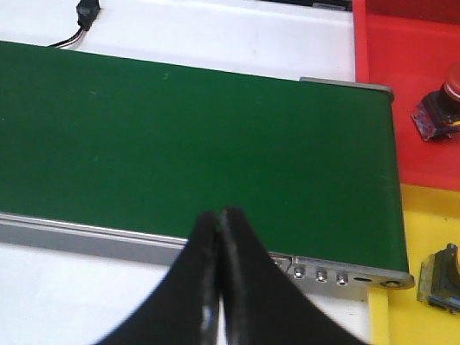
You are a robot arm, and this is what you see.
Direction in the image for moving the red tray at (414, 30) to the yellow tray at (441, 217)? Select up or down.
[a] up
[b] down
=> [b]
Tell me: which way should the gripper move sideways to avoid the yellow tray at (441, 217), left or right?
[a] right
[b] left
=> [b]
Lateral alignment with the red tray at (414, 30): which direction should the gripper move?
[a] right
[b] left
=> [a]
